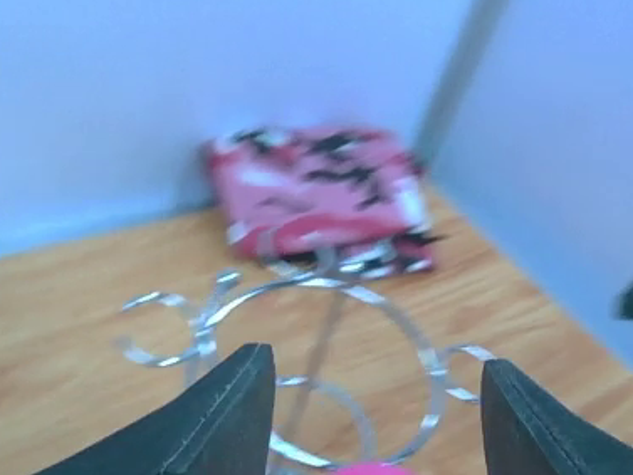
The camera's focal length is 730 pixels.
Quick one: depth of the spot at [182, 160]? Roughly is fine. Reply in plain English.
The camera is 859 millimeters from the spot at [182, 160].
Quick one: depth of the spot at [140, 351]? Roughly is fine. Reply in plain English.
The camera is 693 millimeters from the spot at [140, 351].
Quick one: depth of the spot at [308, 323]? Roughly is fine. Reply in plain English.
The camera is 780 millimeters from the spot at [308, 323].
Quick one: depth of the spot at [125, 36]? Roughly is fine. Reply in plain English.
The camera is 709 millimeters from the spot at [125, 36].
